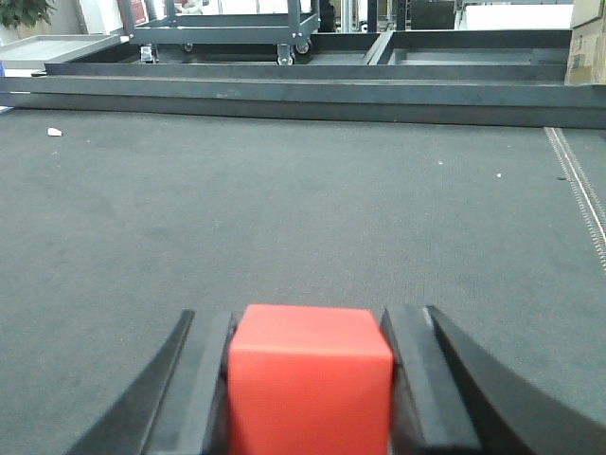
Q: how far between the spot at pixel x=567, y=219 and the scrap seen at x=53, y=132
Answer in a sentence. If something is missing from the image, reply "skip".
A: From the spot at pixel x=567, y=219 to the scrap seen at x=53, y=132 it is 0.986 meters.
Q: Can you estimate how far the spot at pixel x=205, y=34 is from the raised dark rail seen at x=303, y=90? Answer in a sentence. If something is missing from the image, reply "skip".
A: The distance from the raised dark rail seen at x=303, y=90 to the spot at pixel x=205, y=34 is 0.888 meters.
